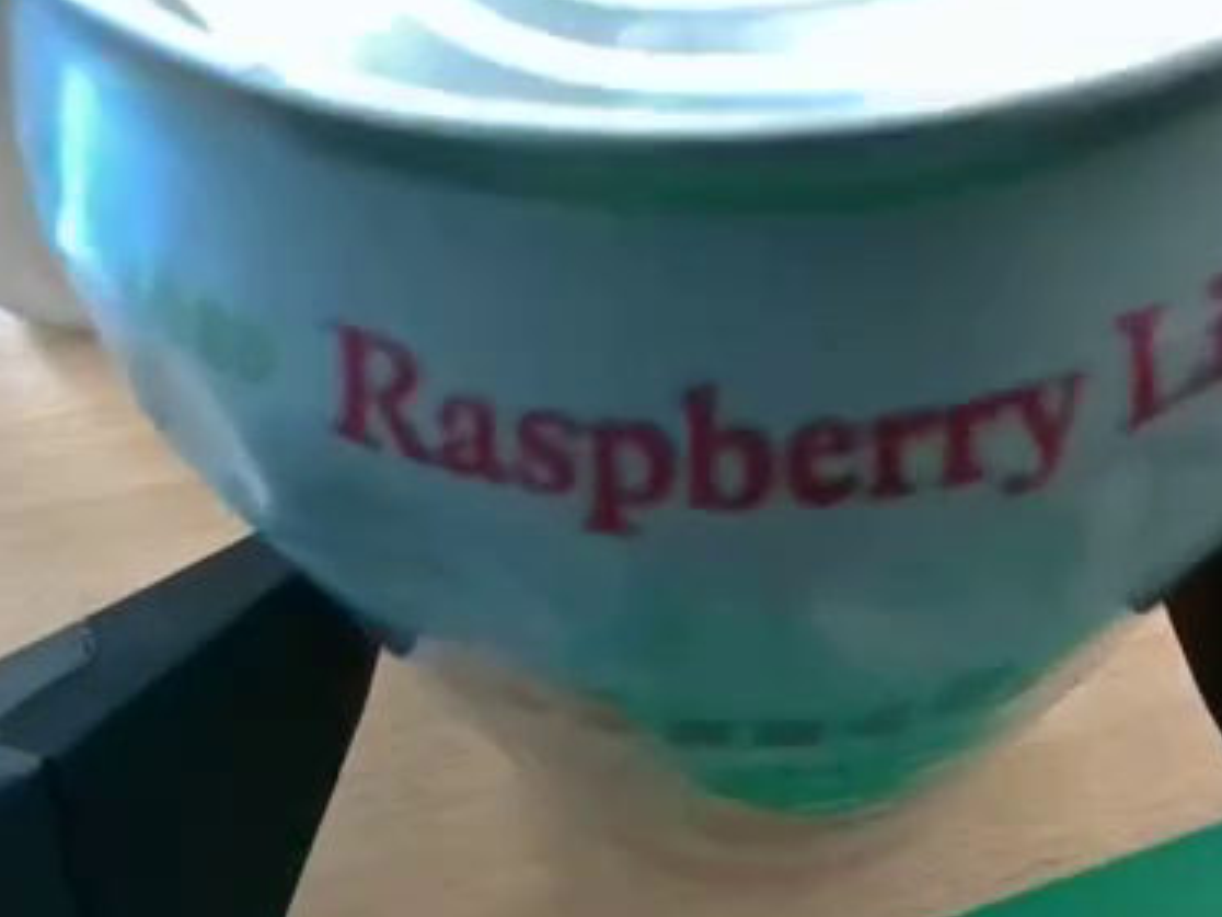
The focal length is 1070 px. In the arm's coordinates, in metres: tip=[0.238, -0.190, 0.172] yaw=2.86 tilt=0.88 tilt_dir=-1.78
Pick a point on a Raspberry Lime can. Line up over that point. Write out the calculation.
Raspberry Lime can: at (740, 333)
Going straight down, the gripper lands at: (807, 649)
Error right in the picture ≈ -0.003 m
Error up in the picture ≈ -0.010 m (as if seen from straight overhead; perspective puts the point's pixel above the landing spot)
Picture right, in the arm's axes = (cos(yaw), sin(yaw)) = (cos(2.86), sin(2.86)) = (-0.961, 0.278)
Picture up, in the arm's axes = (-sin(yaw), cos(yaw)) = (-0.278, -0.961)
Move = error right × picture right + error up × picture up = -0.003 × (-0.961, 0.278) + (-0.010) × (-0.278, -0.961) = (0.006, 0.009) m
New position = tip + move = (0.238, -0.190) + (0.006, 0.009) = (0.244, -0.181) m
Distance to move = √(0.006² + 0.009²) = 0.011 m
Lined up before moving (within 0.02 m)? 0.011 < 0.02, so yes
